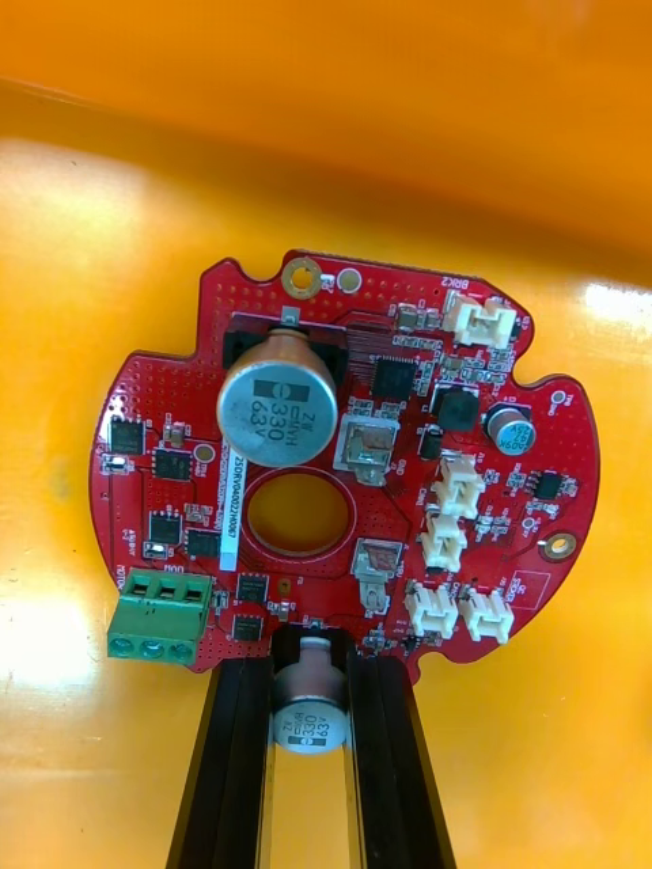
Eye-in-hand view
Query: For this image, determine the depth of the green connector. In centimetres, please. Format: JSON
Result: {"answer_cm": 9.5}
Query: For this image, determine the depth of the circuit board. In centimetres, please. Format: JSON
Result: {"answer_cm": 9.6}
Query: will need to grip the green connector, how wide is it
In centimetres, please. Format: JSON
Result: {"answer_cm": 1.6}
